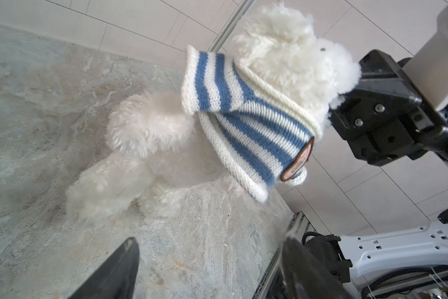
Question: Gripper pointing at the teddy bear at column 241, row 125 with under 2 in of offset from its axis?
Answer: yep

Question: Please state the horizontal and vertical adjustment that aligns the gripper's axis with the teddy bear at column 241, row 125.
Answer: Move the gripper 0.026 m right and 0.025 m up.

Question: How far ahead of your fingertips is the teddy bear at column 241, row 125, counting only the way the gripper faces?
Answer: 0.074 m or so.

